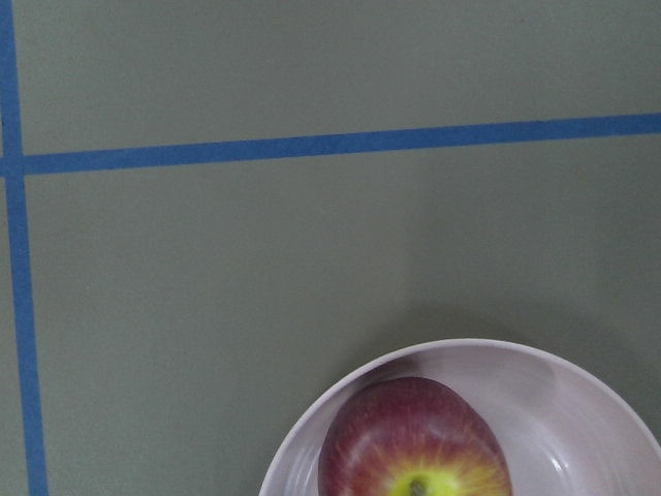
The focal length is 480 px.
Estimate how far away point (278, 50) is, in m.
0.243
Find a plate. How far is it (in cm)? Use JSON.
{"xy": [570, 436], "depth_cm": 23.4}
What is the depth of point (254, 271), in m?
0.246
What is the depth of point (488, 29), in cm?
24.2
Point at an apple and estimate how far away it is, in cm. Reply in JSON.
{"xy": [405, 438], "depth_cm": 17.7}
